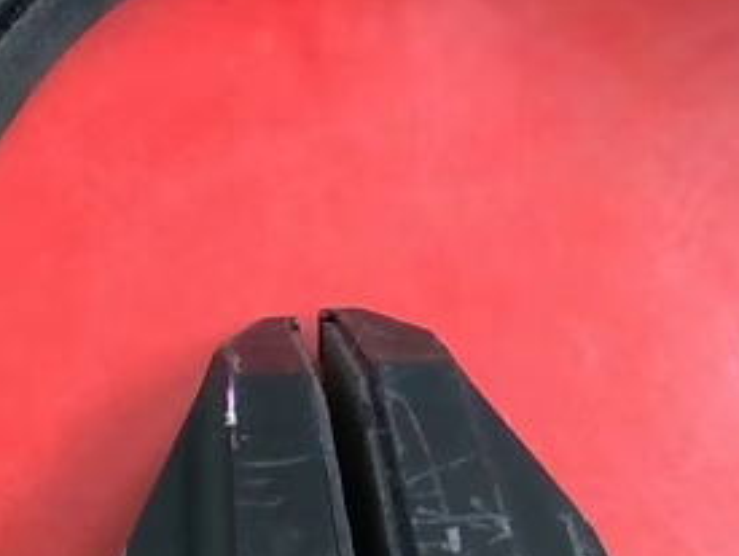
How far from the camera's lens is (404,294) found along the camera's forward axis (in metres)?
0.116

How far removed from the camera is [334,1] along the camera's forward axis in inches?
5.22

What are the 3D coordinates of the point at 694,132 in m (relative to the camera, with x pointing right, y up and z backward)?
(0.041, 0.019, -0.140)

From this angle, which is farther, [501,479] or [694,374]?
[694,374]

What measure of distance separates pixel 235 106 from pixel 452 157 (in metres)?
0.027

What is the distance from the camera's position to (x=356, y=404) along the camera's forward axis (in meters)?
0.078

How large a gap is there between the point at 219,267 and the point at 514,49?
0.052 m

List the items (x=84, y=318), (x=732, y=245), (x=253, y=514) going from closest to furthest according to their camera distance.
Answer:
(x=253, y=514), (x=84, y=318), (x=732, y=245)

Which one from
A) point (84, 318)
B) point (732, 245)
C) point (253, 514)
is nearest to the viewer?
point (253, 514)

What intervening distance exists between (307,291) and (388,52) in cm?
3.6

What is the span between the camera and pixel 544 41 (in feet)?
0.459

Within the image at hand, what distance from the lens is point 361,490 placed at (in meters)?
0.072

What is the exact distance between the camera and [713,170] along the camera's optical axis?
0.452 ft

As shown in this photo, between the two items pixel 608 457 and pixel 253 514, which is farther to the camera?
pixel 608 457

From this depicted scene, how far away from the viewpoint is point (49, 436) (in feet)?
0.310

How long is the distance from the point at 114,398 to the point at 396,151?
0.046m

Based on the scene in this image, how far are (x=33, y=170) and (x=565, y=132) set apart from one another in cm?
6.5

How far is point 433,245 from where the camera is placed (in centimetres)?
12.1

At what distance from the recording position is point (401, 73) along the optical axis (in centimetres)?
13.1

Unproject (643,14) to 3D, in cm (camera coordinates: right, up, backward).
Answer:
(3.6, 3.5, -14.6)

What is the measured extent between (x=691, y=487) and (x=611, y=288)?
23 mm

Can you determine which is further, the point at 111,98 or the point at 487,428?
the point at 111,98

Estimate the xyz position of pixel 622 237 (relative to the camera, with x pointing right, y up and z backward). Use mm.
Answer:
(29, 5, -129)
